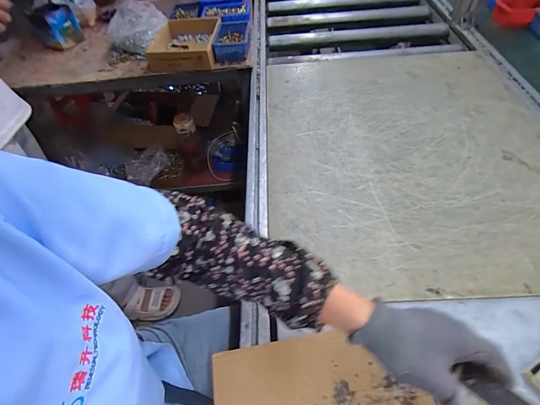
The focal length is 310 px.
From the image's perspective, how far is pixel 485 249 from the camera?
0.486 m

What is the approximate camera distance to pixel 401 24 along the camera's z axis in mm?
1034

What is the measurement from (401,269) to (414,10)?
106.3 cm

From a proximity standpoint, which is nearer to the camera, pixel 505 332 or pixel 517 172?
pixel 505 332

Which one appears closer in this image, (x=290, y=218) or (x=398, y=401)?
(x=398, y=401)

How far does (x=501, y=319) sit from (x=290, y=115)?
55.7 centimetres

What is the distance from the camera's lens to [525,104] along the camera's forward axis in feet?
2.266

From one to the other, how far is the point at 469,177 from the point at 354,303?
0.444 metres

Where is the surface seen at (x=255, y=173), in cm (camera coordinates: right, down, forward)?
(-3.1, -6.0, 63.8)

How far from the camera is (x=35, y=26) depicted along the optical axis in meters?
0.945

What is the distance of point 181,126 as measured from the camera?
109.7 centimetres

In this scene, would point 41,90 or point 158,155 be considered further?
point 158,155

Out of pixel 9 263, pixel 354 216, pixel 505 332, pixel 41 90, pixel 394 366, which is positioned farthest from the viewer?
pixel 41 90

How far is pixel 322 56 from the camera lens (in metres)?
0.912

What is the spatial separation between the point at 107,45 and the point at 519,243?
3.844ft

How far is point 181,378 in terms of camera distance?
1.516ft

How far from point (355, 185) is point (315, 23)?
32.05 inches

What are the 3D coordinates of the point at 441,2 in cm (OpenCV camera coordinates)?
(63.9, -74.8, 112.9)

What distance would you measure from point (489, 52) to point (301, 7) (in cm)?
67.7

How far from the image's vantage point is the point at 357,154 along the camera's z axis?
63.4 cm

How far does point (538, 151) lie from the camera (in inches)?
23.71

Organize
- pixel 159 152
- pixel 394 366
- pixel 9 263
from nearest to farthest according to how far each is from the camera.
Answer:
pixel 9 263
pixel 394 366
pixel 159 152

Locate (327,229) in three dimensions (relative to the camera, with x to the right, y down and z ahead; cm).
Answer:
(9.9, 4.6, 52.9)
